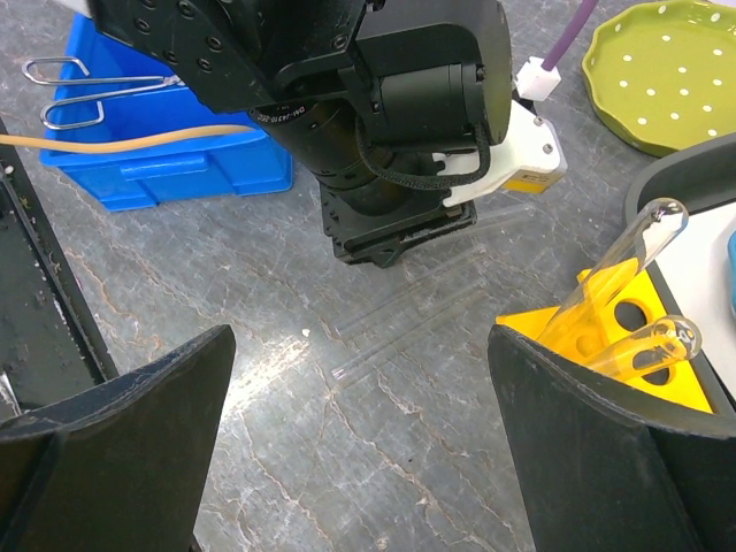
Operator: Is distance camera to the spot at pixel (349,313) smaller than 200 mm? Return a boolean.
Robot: false
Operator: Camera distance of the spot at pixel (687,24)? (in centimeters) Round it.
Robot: Its depth is about 46 cm.
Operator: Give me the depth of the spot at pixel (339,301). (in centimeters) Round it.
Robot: Looks like 39 cm.
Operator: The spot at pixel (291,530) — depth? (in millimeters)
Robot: Its depth is about 323 mm.
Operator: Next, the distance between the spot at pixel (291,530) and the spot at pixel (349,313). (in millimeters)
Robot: It's about 168 mm.
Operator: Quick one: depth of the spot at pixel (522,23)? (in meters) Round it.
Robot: Depth: 0.49 m.
